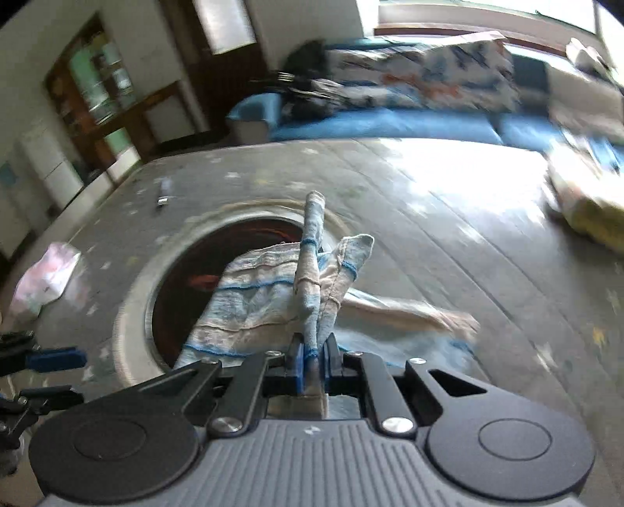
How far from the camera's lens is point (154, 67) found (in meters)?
1.974

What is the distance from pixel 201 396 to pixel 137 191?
0.699 metres

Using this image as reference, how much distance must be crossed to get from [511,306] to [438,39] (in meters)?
1.869

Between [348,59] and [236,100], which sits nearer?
[348,59]

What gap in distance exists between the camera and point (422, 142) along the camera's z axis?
1.435ft

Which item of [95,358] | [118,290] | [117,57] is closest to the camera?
[95,358]

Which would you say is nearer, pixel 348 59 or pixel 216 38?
pixel 348 59

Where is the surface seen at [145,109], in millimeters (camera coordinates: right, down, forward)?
(-1515, -1453, 2012)

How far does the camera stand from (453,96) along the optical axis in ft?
4.114

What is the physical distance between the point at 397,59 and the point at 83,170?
4714 mm

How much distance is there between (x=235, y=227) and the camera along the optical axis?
1.296 ft

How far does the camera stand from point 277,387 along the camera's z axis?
0.087 meters

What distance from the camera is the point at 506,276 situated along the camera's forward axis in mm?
242

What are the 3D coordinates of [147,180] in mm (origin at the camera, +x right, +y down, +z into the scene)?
(-416, -225, 624)

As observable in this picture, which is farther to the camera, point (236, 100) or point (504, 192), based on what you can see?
point (236, 100)

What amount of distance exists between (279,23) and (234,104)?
959 mm

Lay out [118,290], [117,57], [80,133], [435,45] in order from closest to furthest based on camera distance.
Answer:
[118,290]
[435,45]
[117,57]
[80,133]

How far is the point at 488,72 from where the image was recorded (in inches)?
43.75

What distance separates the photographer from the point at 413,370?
3.18 inches

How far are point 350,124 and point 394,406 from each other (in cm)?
144.0

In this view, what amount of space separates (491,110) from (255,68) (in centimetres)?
183.2

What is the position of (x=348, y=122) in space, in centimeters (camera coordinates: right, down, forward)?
(18.2, -74.0, 131.3)

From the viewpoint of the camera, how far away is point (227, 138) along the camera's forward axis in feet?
7.706
